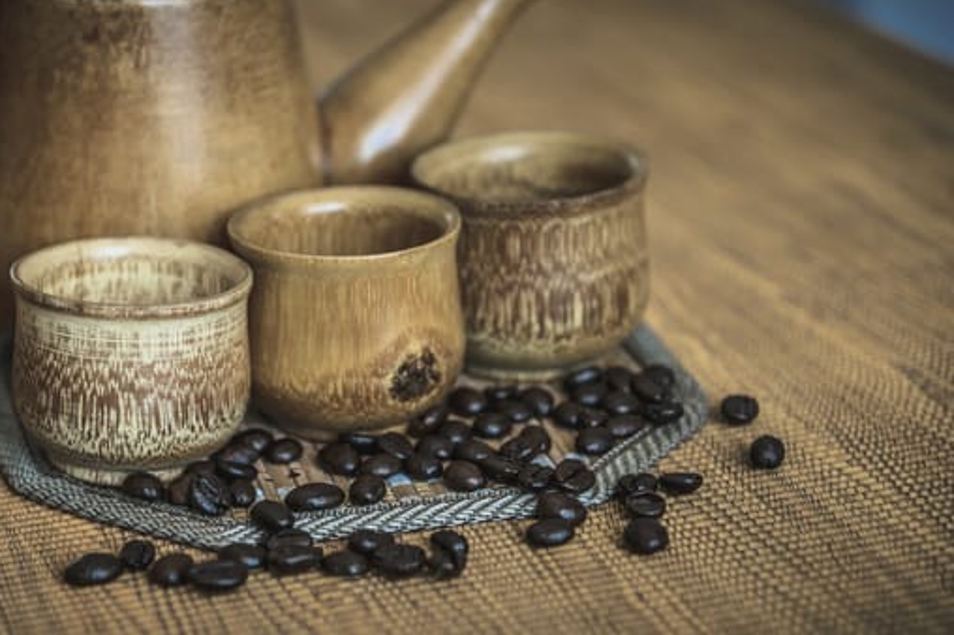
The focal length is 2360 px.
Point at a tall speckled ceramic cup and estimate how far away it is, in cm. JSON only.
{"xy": [130, 354], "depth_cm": 47.2}
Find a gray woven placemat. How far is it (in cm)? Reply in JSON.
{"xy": [312, 523], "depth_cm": 47.2}
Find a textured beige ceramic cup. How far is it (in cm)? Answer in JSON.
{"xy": [352, 307], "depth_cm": 48.9}
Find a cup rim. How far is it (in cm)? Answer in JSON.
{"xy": [128, 250], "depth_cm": 51.0}
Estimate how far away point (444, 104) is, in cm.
56.2
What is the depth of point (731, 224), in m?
0.641
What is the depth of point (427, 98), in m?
0.559
